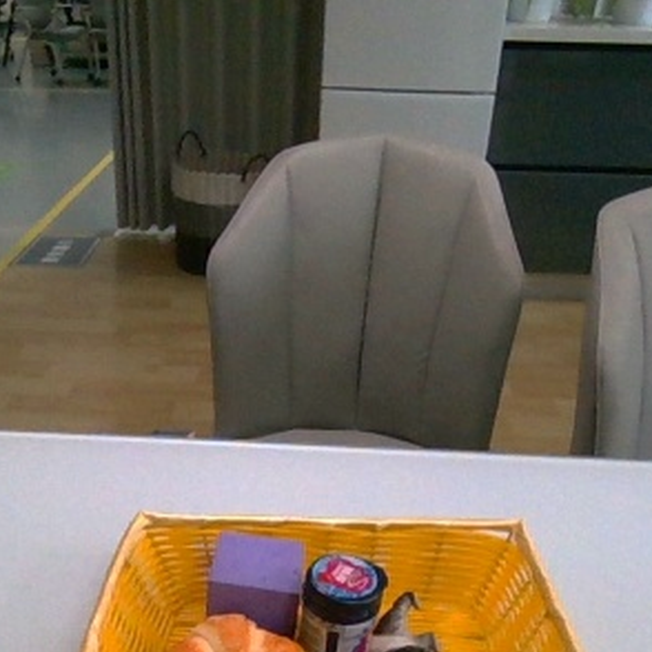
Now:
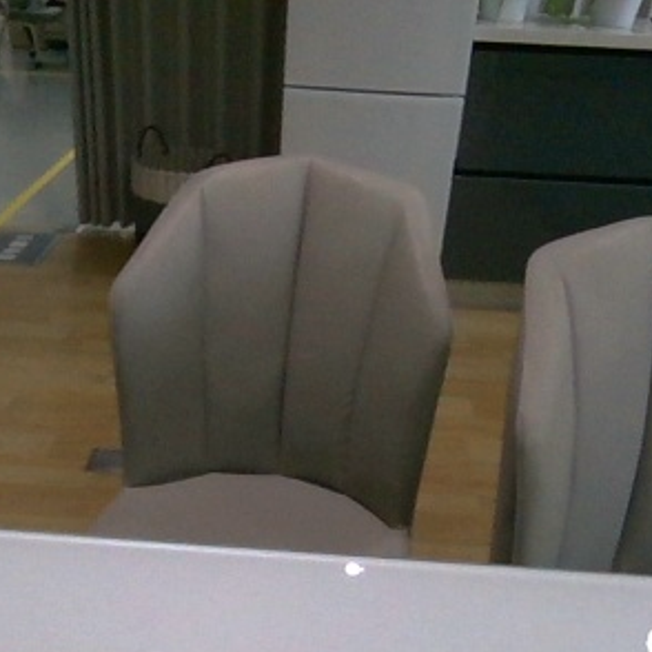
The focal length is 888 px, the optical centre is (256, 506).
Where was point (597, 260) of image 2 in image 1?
out of view
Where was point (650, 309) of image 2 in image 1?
out of view
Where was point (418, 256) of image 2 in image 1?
[489, 218]
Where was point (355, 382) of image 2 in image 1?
[432, 337]
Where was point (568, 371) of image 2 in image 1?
[637, 310]
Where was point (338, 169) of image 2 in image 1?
[414, 142]
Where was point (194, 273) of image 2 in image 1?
[283, 240]
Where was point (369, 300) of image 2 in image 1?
[445, 259]
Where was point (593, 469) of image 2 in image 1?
out of view
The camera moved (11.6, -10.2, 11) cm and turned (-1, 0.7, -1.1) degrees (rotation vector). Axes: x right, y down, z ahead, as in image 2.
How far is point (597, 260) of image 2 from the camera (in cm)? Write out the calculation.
Same point in image 1: out of view, so can't triangulate
Depth by eye ≈ 101.2 cm
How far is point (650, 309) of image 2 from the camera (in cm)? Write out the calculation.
Same point in image 1: out of view, so can't triangulate
Depth by eye ≈ 102.1 cm
